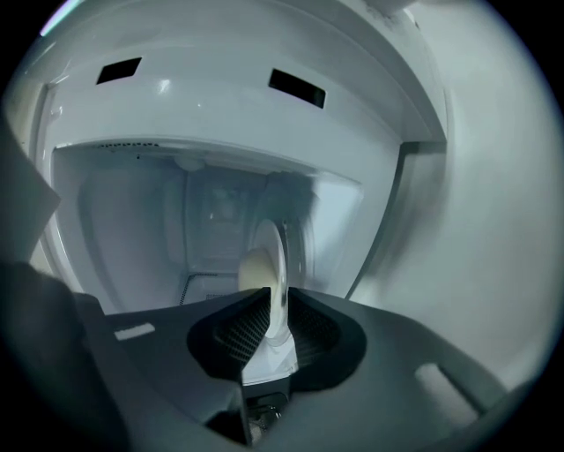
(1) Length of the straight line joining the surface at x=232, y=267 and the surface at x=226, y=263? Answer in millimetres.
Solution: 21mm
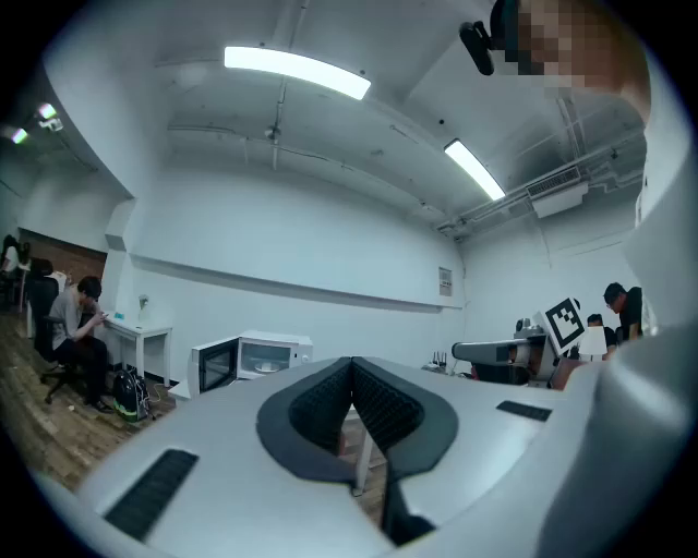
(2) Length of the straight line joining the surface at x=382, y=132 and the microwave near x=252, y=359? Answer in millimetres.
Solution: 2609mm
